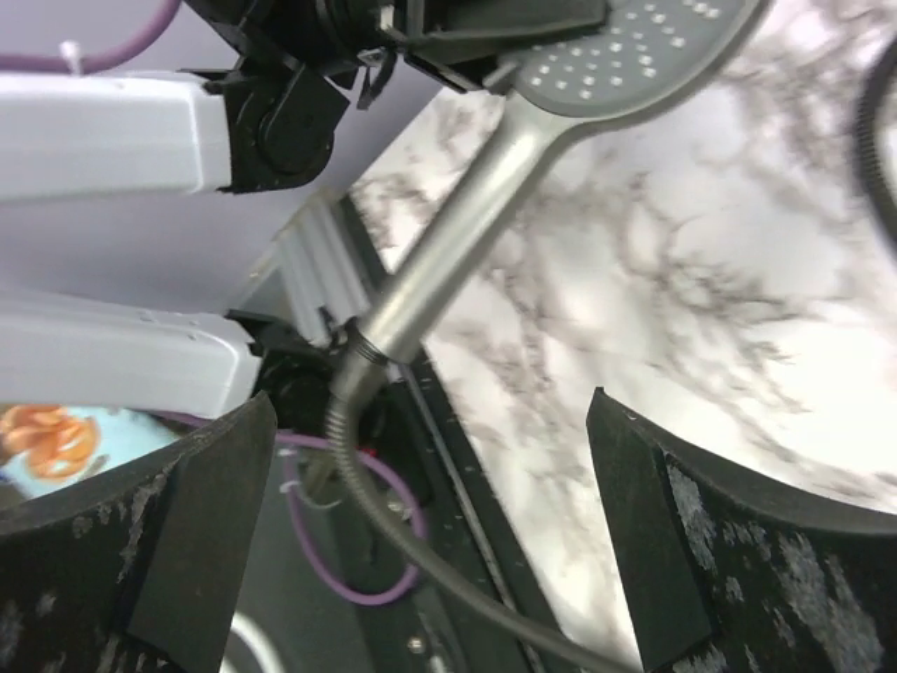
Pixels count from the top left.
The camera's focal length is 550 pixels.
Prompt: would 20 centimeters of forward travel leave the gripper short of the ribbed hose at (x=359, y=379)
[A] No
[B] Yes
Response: A

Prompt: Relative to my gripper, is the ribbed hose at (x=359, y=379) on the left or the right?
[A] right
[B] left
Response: B

